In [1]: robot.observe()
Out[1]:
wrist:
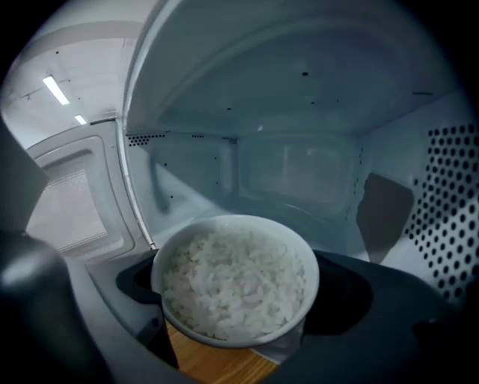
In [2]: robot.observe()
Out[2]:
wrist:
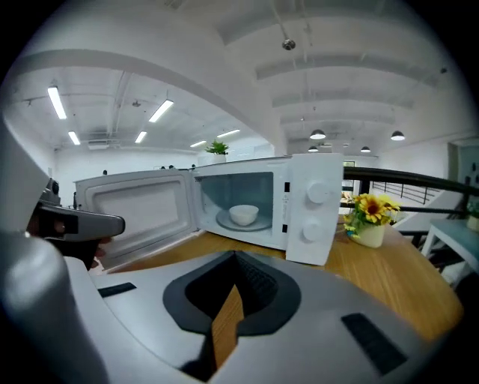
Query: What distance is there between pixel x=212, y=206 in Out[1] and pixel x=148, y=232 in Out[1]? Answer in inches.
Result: distance from pixel x=212, y=206 in Out[1] to pixel x=148, y=232 in Out[1] is roughly 6.2 inches
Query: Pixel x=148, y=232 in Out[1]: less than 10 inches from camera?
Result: Yes
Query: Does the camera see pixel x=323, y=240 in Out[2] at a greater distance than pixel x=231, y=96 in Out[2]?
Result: No
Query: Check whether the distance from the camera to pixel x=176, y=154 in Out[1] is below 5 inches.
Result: No
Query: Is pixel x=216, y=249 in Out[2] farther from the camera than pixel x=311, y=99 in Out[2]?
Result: No
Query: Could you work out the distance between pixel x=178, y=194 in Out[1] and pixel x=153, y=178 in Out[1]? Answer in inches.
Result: Pixel x=178, y=194 in Out[1] and pixel x=153, y=178 in Out[1] sit about 2.3 inches from each other.
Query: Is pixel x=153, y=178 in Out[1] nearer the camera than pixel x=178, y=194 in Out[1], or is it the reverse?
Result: Of pixel x=153, y=178 in Out[1] and pixel x=178, y=194 in Out[1], the lower depth value goes to pixel x=153, y=178 in Out[1].
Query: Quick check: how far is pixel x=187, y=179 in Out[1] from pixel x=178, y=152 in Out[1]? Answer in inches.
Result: The vector from pixel x=187, y=179 in Out[1] to pixel x=178, y=152 in Out[1] has a length of 2.2 inches.
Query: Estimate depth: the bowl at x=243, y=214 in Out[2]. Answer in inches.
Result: The z-distance from the camera to the bowl at x=243, y=214 in Out[2] is 14.0 inches.
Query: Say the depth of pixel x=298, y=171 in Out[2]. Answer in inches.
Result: Pixel x=298, y=171 in Out[2] appears at a camera distance of 7.9 inches.
